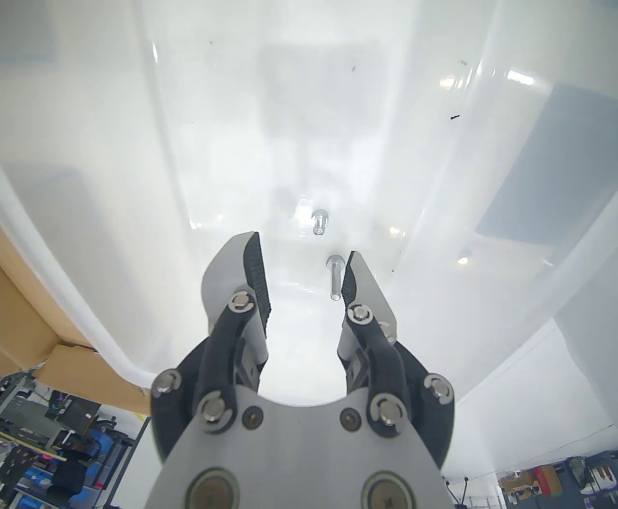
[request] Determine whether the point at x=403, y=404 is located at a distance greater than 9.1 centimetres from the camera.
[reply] No.
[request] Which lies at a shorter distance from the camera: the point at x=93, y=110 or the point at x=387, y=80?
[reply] The point at x=387, y=80.
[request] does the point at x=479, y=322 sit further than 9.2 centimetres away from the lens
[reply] Yes.
